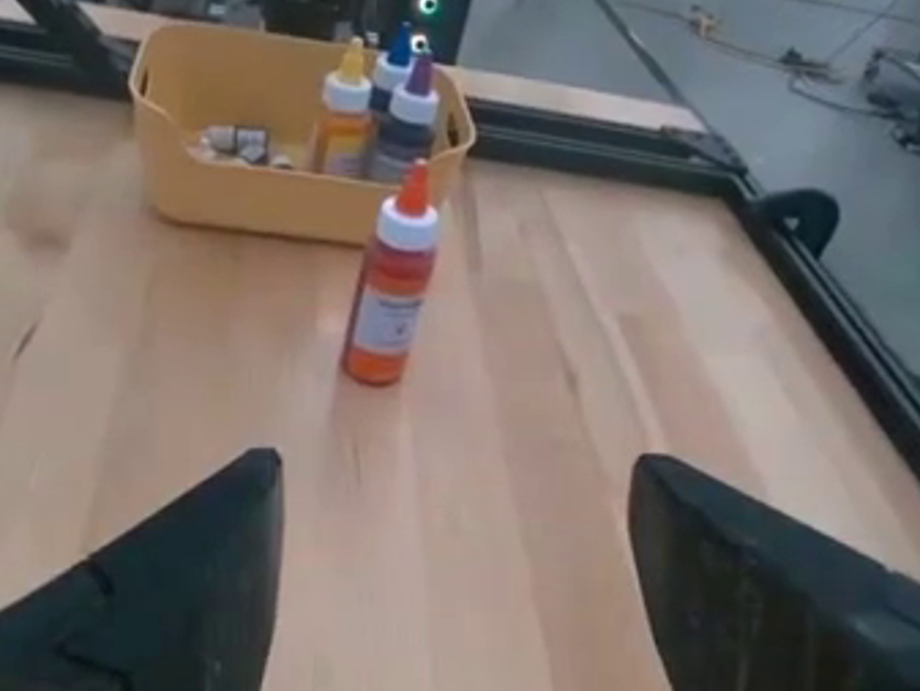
How much approach distance remains between the fingertips and the red-capped food coloring bottle at (x=405, y=241)?
a. 31 cm b. 57 cm
a
With a tolerance of 5.1 cm, is the gripper pointed at the red-capped food coloring bottle at (x=405, y=241)?
a. No b. Yes
b
